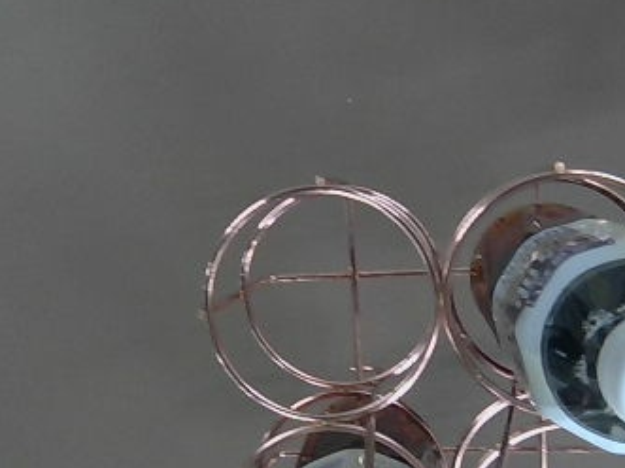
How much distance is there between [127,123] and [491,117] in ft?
0.680

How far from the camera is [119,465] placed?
517mm

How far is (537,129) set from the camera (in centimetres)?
49.0

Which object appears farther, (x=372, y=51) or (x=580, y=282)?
(x=372, y=51)

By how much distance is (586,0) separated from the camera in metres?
0.487

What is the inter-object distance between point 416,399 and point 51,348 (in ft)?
0.715

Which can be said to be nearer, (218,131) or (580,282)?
(580,282)

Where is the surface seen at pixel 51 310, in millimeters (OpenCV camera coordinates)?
(-155, 46, 523)

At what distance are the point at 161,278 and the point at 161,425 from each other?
0.287ft

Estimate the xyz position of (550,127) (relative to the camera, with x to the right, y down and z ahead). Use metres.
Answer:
(0.131, -0.058, 0.489)

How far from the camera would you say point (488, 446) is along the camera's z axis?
490 millimetres

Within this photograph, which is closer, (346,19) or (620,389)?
(620,389)

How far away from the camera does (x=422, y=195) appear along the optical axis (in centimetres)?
49.7

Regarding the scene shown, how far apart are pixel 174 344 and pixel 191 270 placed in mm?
45

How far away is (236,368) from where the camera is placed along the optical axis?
0.509 metres

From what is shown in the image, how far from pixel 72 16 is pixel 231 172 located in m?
0.128

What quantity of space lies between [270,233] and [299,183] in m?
0.032

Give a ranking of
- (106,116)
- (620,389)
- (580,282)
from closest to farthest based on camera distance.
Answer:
(620,389), (580,282), (106,116)

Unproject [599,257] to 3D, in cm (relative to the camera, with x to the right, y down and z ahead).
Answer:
(9.0, 0.7, 27.3)

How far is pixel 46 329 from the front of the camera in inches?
20.60

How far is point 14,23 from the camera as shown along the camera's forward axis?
1.730 feet

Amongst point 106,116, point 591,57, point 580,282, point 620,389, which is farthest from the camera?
point 106,116

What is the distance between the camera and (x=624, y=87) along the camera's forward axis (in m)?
0.484
